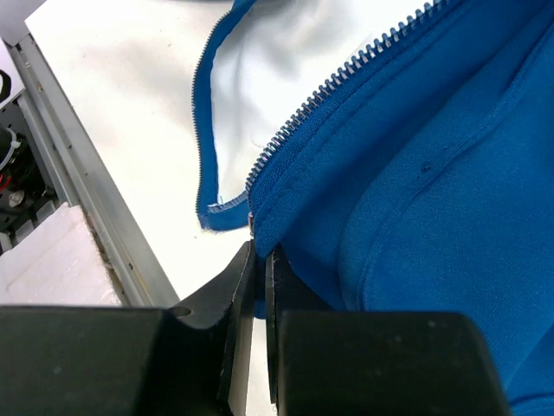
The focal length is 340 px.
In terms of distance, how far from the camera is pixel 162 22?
0.400 m

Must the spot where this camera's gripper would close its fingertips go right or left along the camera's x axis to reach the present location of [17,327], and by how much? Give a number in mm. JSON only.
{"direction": "left", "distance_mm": 19}

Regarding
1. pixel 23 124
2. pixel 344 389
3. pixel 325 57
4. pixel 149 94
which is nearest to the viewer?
pixel 344 389

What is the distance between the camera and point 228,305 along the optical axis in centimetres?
8.3

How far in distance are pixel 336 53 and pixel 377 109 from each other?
7.01 inches

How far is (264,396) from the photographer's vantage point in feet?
0.665

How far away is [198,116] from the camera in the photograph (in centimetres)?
29.0

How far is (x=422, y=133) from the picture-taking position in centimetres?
12.6

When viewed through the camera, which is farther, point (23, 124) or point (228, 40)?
point (23, 124)

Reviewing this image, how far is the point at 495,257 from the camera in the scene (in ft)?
0.413

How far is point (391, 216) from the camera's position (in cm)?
12.6

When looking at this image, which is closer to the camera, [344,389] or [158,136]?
[344,389]

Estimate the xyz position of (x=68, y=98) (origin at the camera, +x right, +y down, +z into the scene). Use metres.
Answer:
(-0.255, -0.140, 0.410)

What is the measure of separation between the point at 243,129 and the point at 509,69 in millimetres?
196

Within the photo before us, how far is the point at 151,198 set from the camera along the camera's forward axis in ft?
0.976

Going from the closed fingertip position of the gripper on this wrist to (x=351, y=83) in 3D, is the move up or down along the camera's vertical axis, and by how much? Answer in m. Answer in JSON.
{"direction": "up", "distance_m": 0.056}

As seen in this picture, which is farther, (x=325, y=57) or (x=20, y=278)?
(x=20, y=278)

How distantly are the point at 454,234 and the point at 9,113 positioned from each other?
1.783ft

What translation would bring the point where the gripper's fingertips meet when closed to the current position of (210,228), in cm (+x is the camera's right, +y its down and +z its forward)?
(-4.5, -0.5, 11.3)

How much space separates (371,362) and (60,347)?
1.16 inches

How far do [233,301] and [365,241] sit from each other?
0.198 ft

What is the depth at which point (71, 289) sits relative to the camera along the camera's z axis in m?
0.288

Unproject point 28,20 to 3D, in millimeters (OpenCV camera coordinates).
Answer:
(-403, -311, 543)

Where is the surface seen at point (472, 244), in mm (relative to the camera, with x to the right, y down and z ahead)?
(73, 12, 127)

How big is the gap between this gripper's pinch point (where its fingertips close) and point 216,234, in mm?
117

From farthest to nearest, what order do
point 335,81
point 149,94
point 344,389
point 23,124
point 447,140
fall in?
point 23,124 > point 149,94 > point 447,140 > point 335,81 > point 344,389

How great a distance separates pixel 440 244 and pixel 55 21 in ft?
2.047
